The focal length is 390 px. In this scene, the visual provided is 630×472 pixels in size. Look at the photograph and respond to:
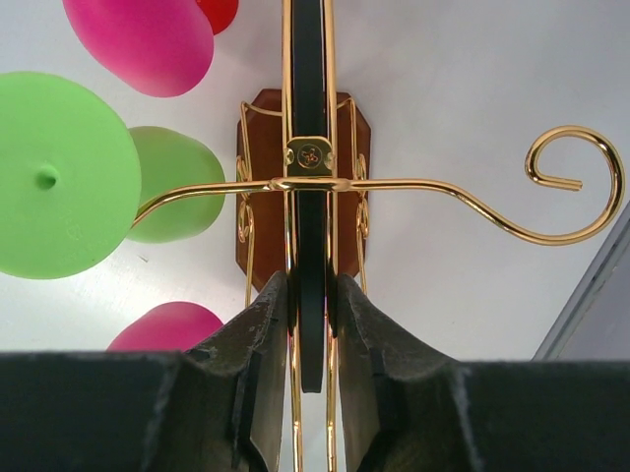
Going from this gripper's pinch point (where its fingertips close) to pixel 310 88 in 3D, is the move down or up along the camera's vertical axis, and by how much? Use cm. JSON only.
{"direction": "up", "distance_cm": 6.9}

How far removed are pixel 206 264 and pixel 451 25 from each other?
0.369 meters

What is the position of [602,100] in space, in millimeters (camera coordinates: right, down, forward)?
(314, -149, 419)

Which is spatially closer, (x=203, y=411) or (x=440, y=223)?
(x=203, y=411)

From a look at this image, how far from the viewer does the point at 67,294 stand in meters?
0.424

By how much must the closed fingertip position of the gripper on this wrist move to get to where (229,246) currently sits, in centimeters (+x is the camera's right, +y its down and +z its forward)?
(-9.6, -0.5, 27.5)

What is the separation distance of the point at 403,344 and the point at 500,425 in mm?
51

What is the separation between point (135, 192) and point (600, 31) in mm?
502

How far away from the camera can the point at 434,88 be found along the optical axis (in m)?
0.412

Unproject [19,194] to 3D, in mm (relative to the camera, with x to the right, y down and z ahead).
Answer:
(-111, -16, 142)

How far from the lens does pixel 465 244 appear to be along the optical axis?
0.434 meters

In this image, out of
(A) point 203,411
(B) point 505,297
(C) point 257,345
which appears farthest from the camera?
(B) point 505,297

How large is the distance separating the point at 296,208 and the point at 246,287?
0.293m

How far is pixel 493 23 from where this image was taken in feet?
1.331

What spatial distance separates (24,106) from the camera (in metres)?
0.139

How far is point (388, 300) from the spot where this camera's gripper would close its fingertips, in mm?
306

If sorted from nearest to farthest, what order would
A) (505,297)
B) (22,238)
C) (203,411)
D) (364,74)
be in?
(203,411)
(22,238)
(364,74)
(505,297)

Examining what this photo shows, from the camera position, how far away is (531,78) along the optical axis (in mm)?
414

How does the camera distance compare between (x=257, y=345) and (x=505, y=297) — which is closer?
(x=257, y=345)

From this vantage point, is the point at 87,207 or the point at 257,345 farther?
the point at 87,207

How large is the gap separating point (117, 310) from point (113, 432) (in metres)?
0.455

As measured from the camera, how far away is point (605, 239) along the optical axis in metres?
0.443

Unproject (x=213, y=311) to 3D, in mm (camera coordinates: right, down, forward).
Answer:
(-119, 85, 433)

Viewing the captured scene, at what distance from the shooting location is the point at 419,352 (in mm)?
76

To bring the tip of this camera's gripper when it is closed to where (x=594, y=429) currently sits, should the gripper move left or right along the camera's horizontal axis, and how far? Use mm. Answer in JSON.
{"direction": "right", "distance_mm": 24}

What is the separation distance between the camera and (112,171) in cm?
14.5

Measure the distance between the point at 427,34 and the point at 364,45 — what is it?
0.068 meters
